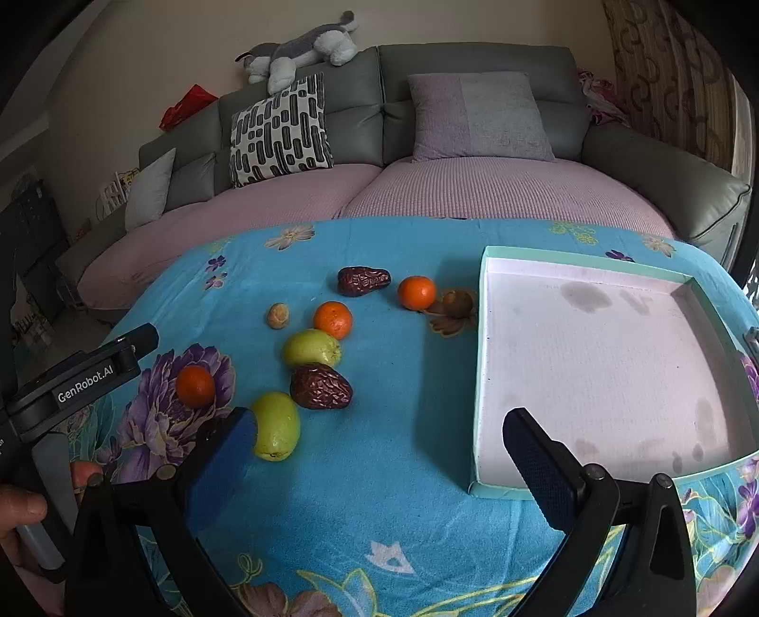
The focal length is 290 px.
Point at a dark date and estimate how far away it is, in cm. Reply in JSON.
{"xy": [356, 281], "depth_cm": 29.2}
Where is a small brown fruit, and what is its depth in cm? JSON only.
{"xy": [278, 318], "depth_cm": 28.1}
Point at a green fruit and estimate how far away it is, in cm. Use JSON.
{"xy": [278, 418], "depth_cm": 17.8}
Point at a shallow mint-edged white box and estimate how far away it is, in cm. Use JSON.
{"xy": [620, 356], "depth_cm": 18.4}
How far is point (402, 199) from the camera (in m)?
0.506
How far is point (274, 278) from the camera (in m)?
0.358
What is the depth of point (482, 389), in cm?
17.4
